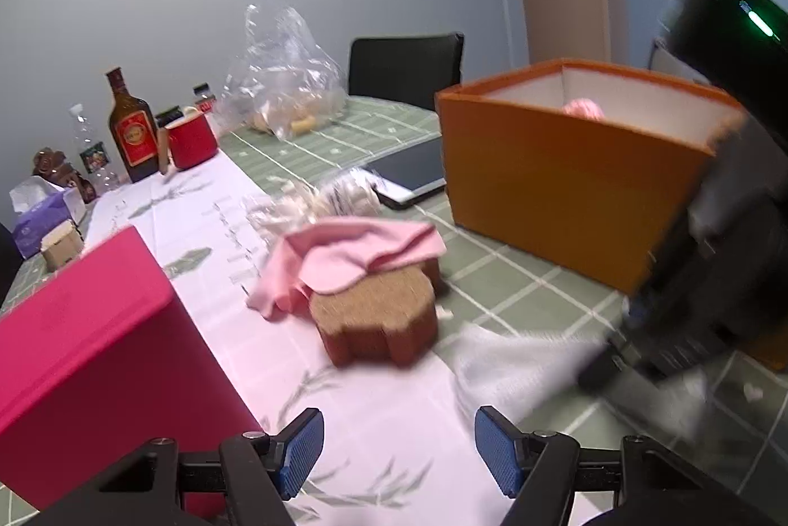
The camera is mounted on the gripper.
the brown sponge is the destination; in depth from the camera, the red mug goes closer
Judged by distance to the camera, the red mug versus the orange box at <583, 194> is farther.
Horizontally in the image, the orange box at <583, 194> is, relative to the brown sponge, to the right.
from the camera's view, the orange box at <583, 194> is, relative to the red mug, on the right.
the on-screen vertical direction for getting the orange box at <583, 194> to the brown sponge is down
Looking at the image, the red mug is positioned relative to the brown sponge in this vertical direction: up.
